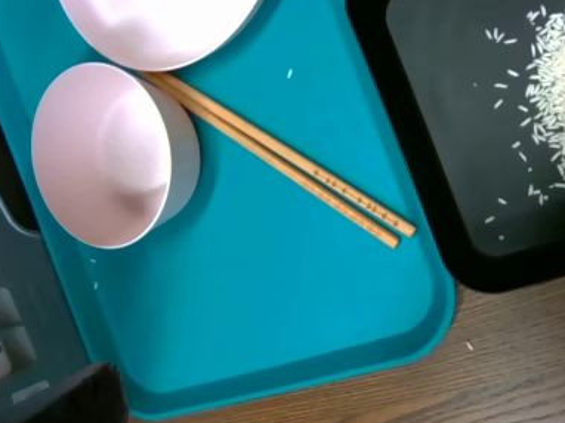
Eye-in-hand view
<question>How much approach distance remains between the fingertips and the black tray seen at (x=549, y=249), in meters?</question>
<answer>0.165 meters.</answer>
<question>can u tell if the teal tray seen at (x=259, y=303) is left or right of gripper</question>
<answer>Left.</answer>
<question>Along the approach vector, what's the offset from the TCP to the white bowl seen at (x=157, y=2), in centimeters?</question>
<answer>28.4 centimeters.</answer>
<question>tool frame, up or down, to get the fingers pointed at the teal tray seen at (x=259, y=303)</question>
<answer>Down.</answer>
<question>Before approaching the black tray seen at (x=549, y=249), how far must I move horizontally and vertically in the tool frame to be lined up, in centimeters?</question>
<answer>11.0 centimeters to the right, 5.9 centimeters down.</answer>
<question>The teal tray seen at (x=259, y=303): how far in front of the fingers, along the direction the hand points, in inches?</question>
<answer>8.3 inches.</answer>
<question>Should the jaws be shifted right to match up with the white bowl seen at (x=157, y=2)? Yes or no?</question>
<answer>No.</answer>
